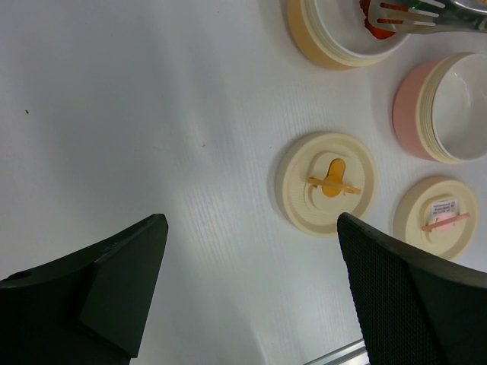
**Question:** Looking at the frame, which way is the pink lid at (x=440, y=215) from the empty pink bowl at (x=411, y=114), up or down?
**Answer:** down

**Question:** From the camera's view, is the pink lid at (x=440, y=215) to the left of my hand? (Y/N)
**Answer:** N

**Question:** In this wrist-camera shot, is the pink lid at (x=440, y=215) to the right or the left of the yellow lid at (x=326, y=183)?
**Answer:** right

**Question:** How should the empty pink bowl at (x=411, y=114) be displaced, using the camera's left/right, up/down and forward/back directions, so that it sits where the yellow lid at (x=326, y=183) is? Answer in millimeters. No need to be exact.
**Answer:** left: 92, down: 72, back: 11

